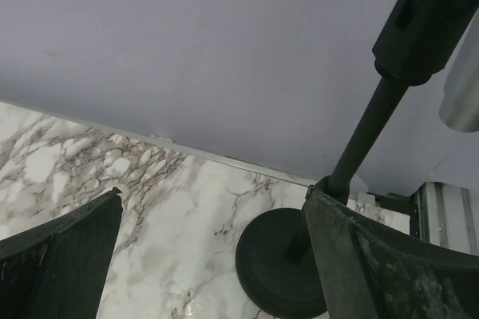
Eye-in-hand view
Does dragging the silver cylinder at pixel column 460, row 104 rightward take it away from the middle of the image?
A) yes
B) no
A) yes
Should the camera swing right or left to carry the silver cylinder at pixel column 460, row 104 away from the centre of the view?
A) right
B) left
B) left
